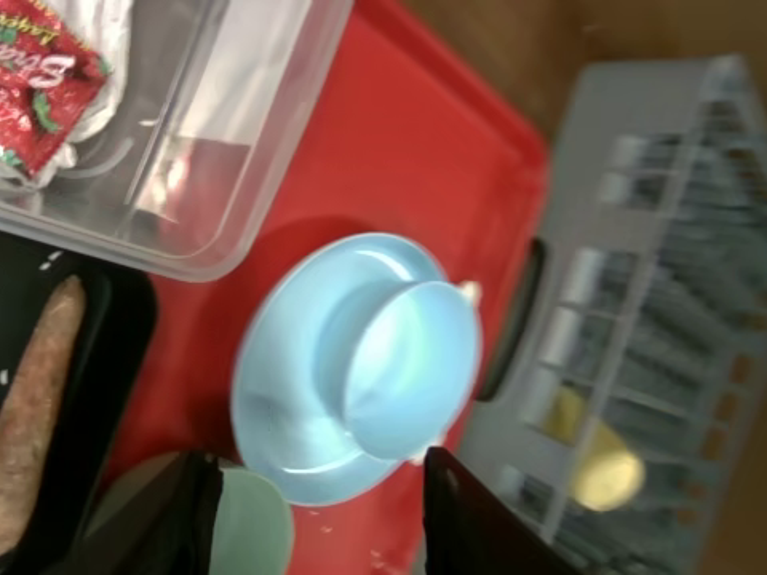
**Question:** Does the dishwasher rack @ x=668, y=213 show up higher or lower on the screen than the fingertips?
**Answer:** Higher

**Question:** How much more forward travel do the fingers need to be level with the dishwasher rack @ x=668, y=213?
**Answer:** 28.8cm

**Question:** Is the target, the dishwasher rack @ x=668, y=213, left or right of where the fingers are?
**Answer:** Right

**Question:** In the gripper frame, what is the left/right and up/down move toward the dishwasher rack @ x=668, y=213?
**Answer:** Right by 25.2cm, down by 4.2cm

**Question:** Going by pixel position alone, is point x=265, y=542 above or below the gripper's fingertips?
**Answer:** Below

